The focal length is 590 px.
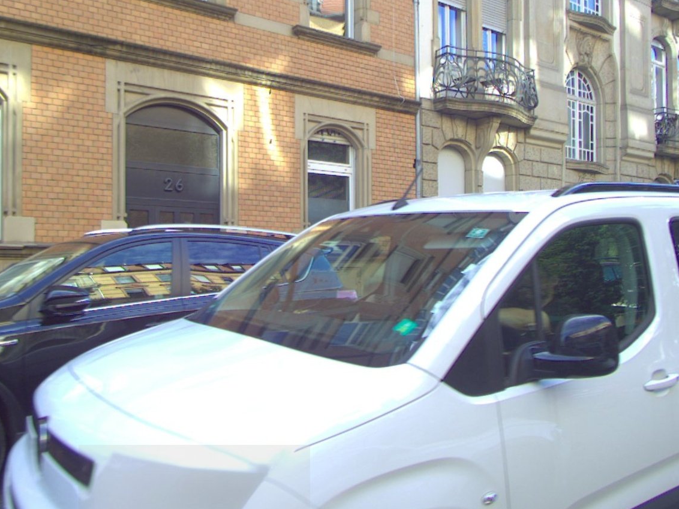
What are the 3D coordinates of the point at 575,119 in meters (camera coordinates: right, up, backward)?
(5.51, 3.08, -14.86)

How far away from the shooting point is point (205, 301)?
118 inches

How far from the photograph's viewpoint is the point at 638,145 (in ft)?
51.2

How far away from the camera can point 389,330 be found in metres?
3.52

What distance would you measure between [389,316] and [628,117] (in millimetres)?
13911

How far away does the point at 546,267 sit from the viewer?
8.14 feet

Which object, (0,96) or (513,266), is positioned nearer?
(513,266)

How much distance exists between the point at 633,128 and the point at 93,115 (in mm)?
13247

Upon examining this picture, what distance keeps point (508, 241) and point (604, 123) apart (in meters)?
14.5

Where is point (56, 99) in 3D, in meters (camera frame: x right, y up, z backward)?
(-3.56, 1.88, -7.03)

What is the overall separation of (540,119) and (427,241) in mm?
11591

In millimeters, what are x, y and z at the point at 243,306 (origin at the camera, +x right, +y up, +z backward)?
(-516, -268, -3105)

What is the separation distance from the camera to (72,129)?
719 centimetres

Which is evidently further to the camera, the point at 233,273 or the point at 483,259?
the point at 233,273

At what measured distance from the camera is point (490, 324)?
234cm

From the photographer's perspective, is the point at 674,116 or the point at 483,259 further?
the point at 674,116

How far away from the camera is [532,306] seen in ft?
7.93

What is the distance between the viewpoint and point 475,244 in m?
2.07

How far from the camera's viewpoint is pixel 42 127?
6.92 m

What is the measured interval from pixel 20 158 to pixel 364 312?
525cm

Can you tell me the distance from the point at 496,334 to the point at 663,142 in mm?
15480

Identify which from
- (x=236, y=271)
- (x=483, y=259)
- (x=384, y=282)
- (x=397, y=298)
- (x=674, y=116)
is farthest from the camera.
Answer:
(x=674, y=116)

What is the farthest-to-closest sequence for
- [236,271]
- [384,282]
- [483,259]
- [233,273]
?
[384,282] > [236,271] > [233,273] > [483,259]
